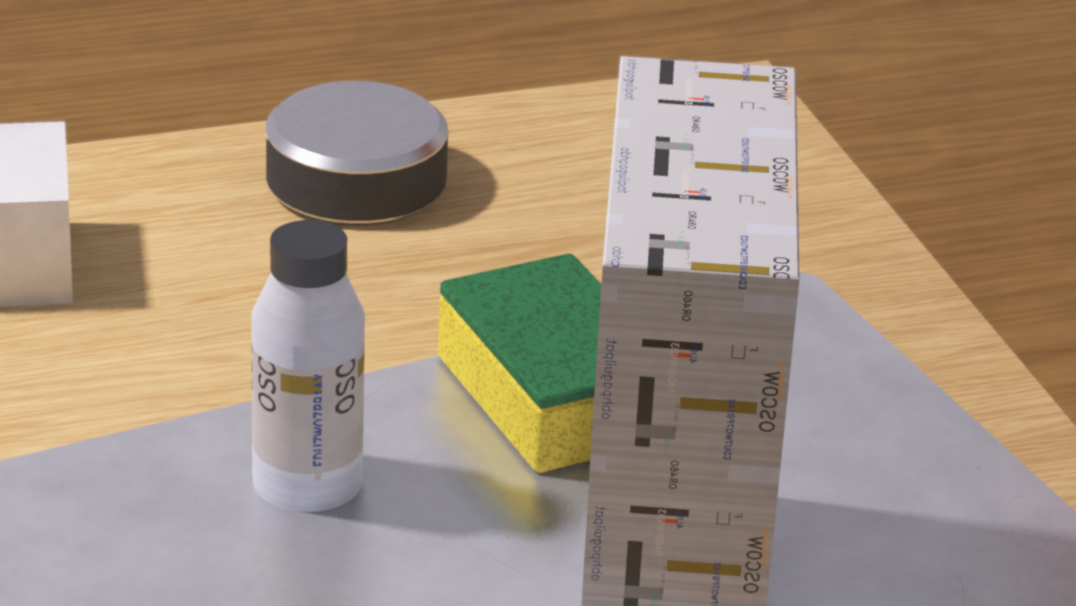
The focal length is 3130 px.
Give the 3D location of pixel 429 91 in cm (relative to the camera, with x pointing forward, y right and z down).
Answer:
(339.6, -11.8, -22.9)

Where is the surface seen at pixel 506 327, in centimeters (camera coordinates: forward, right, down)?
(130.2, -1.3, 1.0)

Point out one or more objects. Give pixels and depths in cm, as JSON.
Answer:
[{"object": "bottle", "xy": [307, 372], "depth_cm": 121.5}, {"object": "sponge", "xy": [528, 353], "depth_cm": 128.6}]

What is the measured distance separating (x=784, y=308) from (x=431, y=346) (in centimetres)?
33.7

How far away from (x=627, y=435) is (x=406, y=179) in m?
0.382

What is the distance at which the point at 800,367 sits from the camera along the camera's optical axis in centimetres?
135.6

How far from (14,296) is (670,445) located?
403mm

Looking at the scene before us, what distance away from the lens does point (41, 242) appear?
135.9 cm

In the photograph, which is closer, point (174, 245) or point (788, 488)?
point (788, 488)

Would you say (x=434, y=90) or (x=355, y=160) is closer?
(x=355, y=160)

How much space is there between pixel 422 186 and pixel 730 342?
16.18 inches

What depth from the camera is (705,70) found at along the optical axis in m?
1.166

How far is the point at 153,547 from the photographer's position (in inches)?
48.25

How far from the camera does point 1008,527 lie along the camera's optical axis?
126.2 centimetres

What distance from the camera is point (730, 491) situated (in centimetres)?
108.9

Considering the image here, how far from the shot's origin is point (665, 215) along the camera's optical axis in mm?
1073

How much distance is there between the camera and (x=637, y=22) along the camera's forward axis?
3.560m

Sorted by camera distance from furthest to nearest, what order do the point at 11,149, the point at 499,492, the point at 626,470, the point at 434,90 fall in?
the point at 434,90 → the point at 11,149 → the point at 499,492 → the point at 626,470
